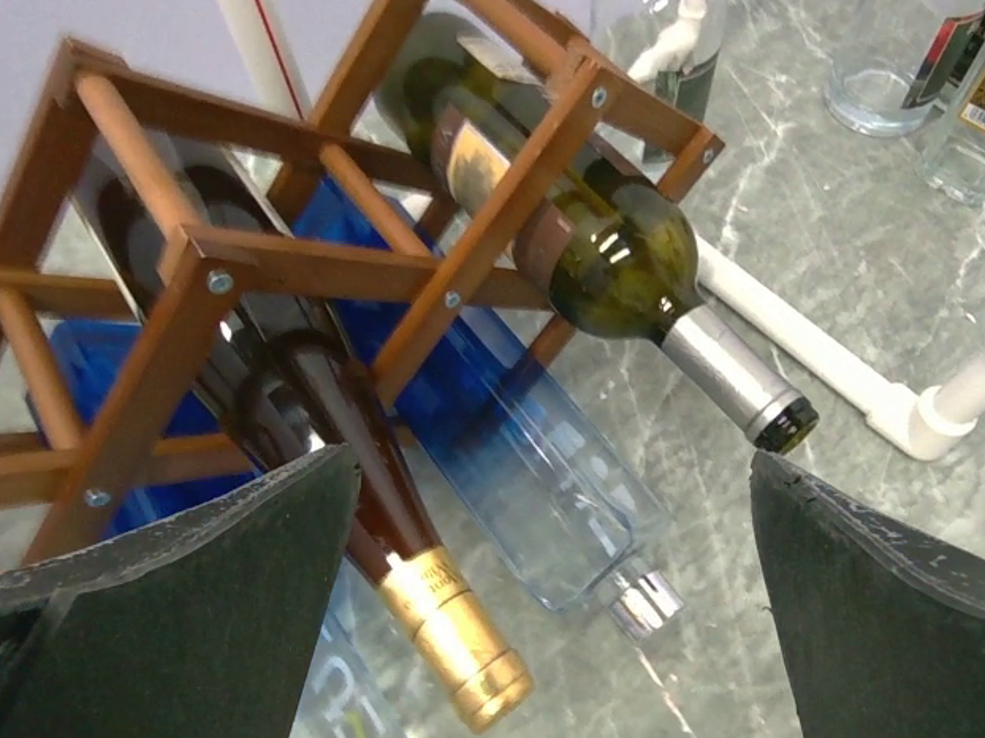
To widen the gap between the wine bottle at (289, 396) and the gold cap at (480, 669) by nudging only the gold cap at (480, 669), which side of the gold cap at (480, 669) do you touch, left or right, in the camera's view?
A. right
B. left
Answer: B. left
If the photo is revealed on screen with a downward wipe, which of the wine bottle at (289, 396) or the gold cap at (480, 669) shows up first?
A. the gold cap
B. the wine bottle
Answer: B. the wine bottle
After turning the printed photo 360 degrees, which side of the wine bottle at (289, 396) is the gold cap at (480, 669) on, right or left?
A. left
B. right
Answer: B. right
